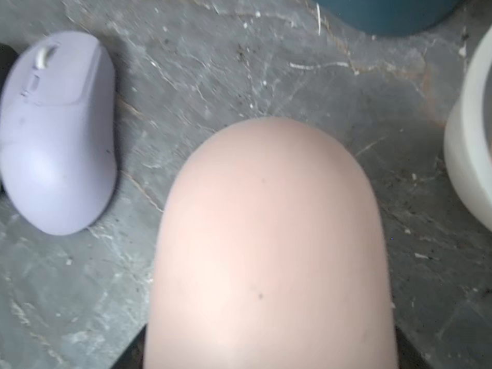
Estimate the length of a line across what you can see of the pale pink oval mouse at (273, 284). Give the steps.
Physical span ≈ 5.3 cm
Endpoints: (152, 284), (389, 284)
Span in pixels = 389 - 152 = 237 px
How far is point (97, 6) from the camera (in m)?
0.23
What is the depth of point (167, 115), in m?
0.20
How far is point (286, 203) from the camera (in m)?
0.07
